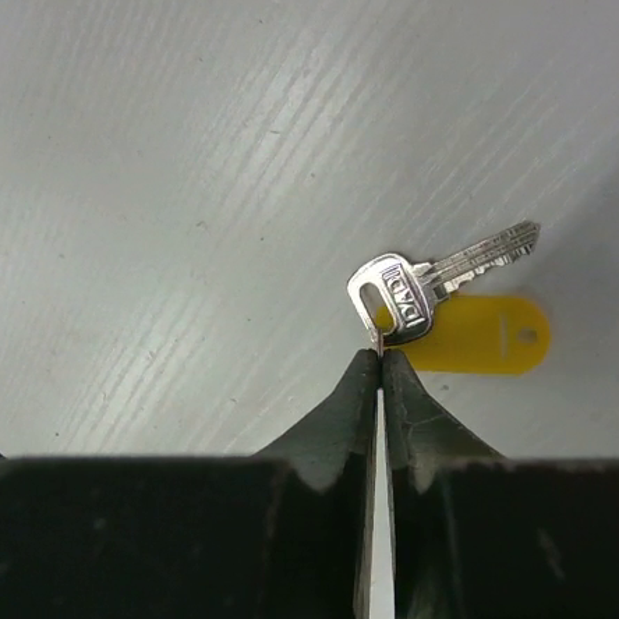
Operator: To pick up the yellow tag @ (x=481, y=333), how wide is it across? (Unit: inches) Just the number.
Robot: 0.9
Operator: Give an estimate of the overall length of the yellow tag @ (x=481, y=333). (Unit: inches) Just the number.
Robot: 1.3
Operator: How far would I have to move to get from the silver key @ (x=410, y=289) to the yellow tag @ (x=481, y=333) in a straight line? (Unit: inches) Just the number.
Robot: 0.9
